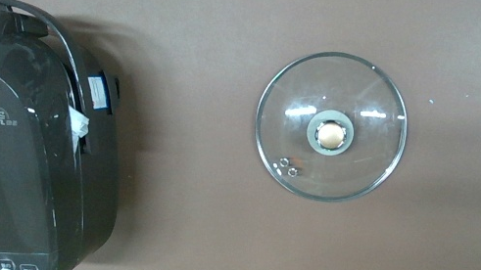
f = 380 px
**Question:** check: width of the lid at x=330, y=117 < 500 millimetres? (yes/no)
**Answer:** Yes

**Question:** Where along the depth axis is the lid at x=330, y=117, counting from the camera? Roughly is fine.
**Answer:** 56 centimetres

